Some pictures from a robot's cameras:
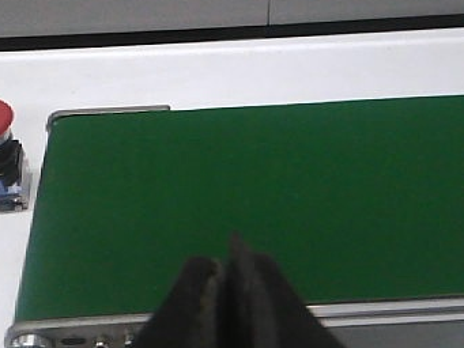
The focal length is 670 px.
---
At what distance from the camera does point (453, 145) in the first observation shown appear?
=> Around 0.408 m
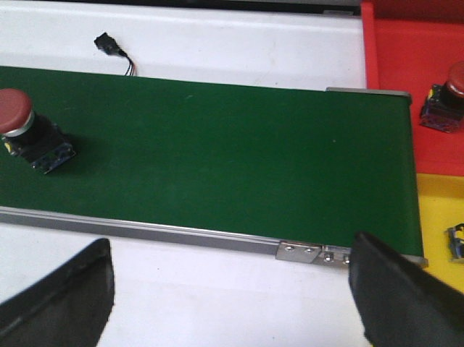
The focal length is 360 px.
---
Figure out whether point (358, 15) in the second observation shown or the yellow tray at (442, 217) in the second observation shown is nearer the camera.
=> The yellow tray at (442, 217) in the second observation shown
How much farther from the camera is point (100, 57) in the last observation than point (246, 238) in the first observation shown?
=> 0.098 m
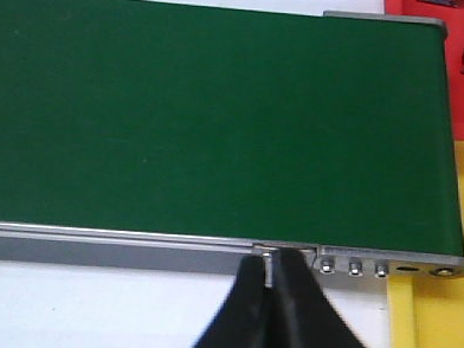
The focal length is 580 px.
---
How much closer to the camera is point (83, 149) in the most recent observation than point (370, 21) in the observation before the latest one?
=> 0.106 m
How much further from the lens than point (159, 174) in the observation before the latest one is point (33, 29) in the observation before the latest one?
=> Around 0.173 m
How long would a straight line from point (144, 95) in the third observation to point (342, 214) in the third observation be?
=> Around 0.130 m
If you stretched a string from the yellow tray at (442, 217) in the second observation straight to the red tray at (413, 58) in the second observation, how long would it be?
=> Around 0.198 m
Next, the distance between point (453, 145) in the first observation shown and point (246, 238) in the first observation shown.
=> Around 0.144 m
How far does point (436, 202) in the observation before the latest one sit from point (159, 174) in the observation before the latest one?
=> Around 0.272 m
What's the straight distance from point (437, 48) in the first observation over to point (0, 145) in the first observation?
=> Around 0.378 m
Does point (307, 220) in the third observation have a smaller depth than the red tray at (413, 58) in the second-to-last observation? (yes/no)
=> Yes
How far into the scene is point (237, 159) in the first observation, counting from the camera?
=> Around 0.402 m
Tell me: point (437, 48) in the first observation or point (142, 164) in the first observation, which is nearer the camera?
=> Point (142, 164) in the first observation
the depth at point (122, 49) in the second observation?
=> Around 0.463 m
